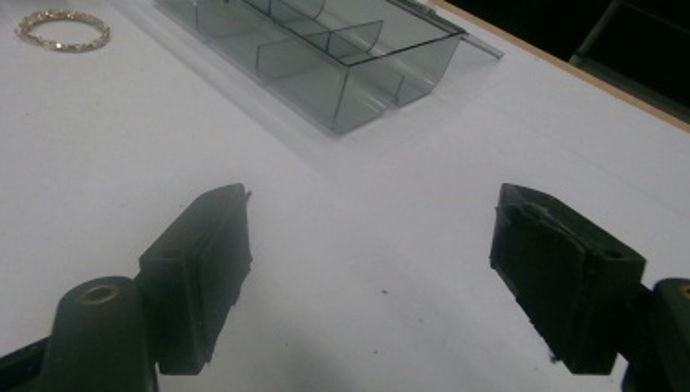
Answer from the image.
Depth order question: does the surface at column 50, row 24 come after the surface at column 529, row 26 going away from the camera? Return a boolean. False
Which object lies further away from the lens, the surface at column 182, row 198 or the loose earring near column 63, row 30? The loose earring near column 63, row 30
What distance is the surface at column 443, row 85 from the camera at? 0.303 metres
Where along the depth axis is the surface at column 94, row 4, counting from the camera? 0.262 metres
distance from camera to the surface at column 487, row 65? 0.354 metres
Tell me the distance between the camera and the surface at column 445, row 369. 0.139 metres
